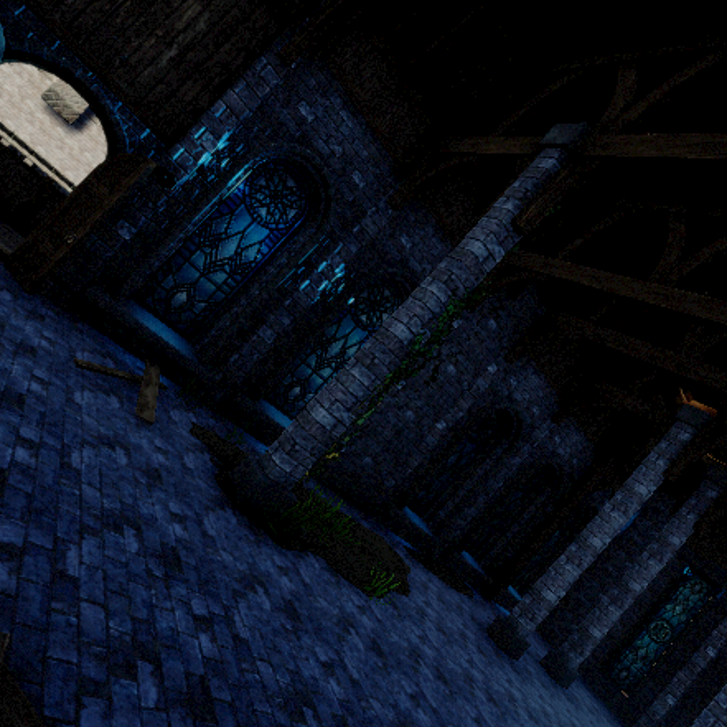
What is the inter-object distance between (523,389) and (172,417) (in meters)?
9.23

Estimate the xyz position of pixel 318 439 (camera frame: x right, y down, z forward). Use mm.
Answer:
(-582, 1056, 7269)

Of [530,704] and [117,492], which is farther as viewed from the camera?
[530,704]

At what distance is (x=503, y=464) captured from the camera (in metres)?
14.6

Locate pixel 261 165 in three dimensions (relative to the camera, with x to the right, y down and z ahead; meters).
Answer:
(-1.76, -3.49, 9.96)

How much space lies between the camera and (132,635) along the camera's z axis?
11.5 feet

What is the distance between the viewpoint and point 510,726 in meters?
7.29

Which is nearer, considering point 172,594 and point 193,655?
point 193,655

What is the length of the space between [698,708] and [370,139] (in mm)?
18027

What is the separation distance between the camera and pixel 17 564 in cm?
337

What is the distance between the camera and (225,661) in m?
3.93

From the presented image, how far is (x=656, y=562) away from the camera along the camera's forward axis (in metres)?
13.0

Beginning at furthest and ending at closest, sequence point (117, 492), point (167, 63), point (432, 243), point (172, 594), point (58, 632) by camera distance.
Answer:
point (432, 243), point (167, 63), point (117, 492), point (172, 594), point (58, 632)

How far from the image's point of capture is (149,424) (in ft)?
23.8

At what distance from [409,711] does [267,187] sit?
8.68 m

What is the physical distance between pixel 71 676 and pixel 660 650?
19025 millimetres

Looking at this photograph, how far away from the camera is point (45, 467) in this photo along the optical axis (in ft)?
14.9

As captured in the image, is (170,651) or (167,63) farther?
(167,63)

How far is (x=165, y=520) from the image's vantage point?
5.24 meters

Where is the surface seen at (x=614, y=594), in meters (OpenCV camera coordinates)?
(6.77, 6.22, 13.19)

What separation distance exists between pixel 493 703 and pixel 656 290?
7.26 meters

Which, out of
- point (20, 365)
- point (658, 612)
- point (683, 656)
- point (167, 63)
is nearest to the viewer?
point (20, 365)

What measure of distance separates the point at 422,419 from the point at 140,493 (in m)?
8.37
